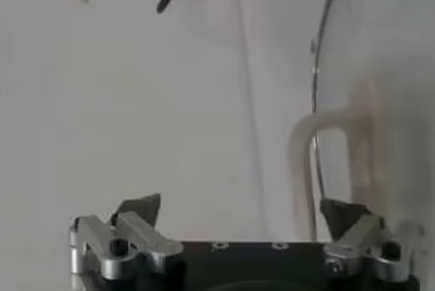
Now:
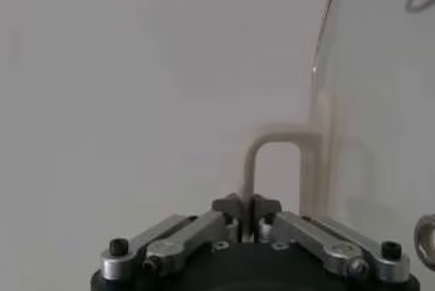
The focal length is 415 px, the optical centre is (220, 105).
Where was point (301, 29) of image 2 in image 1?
[75, 41]
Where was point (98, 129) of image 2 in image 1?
out of view
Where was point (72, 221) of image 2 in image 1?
out of view
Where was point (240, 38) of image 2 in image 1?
[20, 56]
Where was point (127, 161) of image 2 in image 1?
out of view
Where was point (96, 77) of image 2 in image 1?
out of view
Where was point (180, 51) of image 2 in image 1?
out of view
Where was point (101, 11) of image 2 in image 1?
out of view
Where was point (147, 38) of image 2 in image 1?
out of view
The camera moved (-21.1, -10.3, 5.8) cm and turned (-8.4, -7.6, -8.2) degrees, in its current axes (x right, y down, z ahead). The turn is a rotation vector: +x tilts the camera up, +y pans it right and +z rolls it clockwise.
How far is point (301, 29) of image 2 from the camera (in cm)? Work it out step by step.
Same point in image 1: (75, 41)
Lens distortion: small
Without the rotation = (75, 41) rotated by (8.4, 7.6, 8.2) degrees = (145, -36)
Parallax in x = 145 - 301 = -156 px
Pixels from centre = 145 - 220 = -75 px
Depth = (focal length * move right - pixels from centre * move ahead) / parallax = (415 * (-21.1) - (-75) * 5.8) / (-156) = (-8756.5 - (-435)) / (-156) = -8321.5 / (-156) = 53.3 cm
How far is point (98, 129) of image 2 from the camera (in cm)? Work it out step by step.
Same point in image 1: out of view, so can't triangulate
Estimated depth ≈ 55.7 cm
